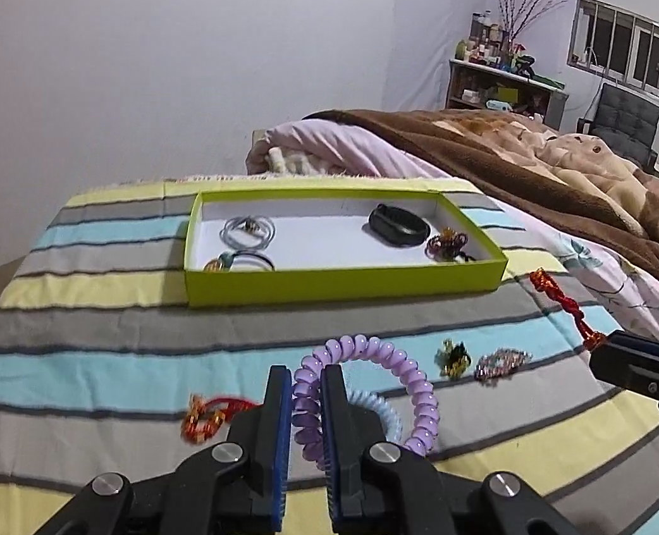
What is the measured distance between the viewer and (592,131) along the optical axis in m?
1.952

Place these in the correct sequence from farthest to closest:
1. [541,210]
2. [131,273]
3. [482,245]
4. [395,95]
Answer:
[395,95], [541,210], [482,245], [131,273]

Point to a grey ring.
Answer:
(246,231)

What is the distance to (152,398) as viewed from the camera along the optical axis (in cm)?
21.2

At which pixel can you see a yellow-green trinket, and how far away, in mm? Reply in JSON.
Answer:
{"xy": [452, 357], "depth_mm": 261}

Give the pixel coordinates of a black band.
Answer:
(398, 223)

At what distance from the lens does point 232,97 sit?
1.350m

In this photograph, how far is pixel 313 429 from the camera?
11.6 cm

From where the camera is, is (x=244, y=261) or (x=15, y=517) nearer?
(x=15, y=517)

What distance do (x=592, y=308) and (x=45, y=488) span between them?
1.571 ft

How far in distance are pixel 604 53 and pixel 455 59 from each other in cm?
110.8

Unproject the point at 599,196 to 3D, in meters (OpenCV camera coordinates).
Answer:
(0.611, -0.161, 0.711)

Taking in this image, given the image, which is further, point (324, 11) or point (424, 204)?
point (324, 11)

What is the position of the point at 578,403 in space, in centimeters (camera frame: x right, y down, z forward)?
(19.1, 10.1, 23.8)

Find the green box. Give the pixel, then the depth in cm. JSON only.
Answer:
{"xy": [344, 286], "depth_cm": 30.3}

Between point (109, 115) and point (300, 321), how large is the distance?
1.164 m

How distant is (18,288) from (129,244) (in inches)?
4.83

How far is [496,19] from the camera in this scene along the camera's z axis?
7.225 feet

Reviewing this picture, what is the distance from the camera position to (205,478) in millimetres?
66

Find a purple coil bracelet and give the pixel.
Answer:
[395, 365]

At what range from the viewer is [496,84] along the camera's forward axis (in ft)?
7.458

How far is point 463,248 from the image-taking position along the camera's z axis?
404 mm

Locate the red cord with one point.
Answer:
(568, 304)
